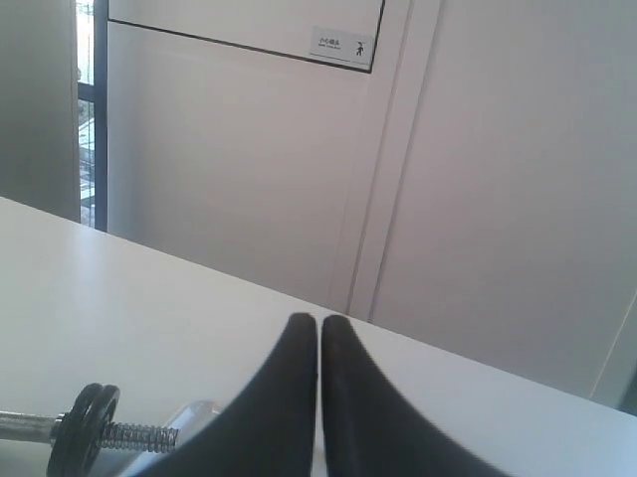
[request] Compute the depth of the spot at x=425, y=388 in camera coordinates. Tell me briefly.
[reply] 665 mm, roughly.
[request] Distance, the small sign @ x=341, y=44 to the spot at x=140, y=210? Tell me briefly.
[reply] Around 871 mm.
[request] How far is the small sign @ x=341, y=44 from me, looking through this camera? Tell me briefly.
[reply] Close to 1191 mm.
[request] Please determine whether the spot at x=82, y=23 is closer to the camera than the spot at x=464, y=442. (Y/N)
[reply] N
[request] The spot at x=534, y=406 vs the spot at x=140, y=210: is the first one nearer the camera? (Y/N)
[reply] Y
